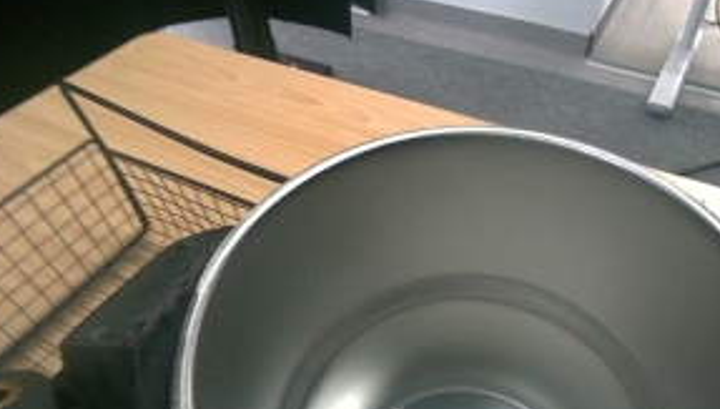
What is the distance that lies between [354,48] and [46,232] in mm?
1699

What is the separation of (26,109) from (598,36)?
1.831 metres

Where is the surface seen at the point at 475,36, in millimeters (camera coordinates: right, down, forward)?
(424, -611, 1977)

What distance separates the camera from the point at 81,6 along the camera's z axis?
1144 mm

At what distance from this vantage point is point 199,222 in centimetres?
38.6

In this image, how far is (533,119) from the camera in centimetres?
161.3

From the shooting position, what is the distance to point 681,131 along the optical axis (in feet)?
4.987

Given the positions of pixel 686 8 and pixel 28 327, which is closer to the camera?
pixel 28 327

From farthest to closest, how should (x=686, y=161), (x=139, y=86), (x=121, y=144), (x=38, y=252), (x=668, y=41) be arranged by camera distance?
(x=668, y=41) → (x=686, y=161) → (x=139, y=86) → (x=121, y=144) → (x=38, y=252)

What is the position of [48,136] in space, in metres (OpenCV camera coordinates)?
(-0.256, -0.055, 0.479)

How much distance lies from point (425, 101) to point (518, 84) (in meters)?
0.318

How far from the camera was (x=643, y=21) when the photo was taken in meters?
1.962

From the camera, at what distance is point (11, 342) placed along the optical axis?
318 mm

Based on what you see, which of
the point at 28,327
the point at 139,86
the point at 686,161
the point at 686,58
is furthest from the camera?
the point at 686,58

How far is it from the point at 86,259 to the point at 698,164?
5.013 ft

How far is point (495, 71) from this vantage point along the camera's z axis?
1.811 metres

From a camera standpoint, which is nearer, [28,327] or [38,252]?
[28,327]

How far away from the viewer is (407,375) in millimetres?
103

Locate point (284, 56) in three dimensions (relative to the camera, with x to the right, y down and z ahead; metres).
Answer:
(-0.256, -0.515, 1.958)

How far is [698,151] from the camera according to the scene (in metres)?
1.451

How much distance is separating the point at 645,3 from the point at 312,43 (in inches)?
51.37

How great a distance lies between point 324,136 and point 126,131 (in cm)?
16.7

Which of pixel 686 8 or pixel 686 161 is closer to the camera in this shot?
pixel 686 161
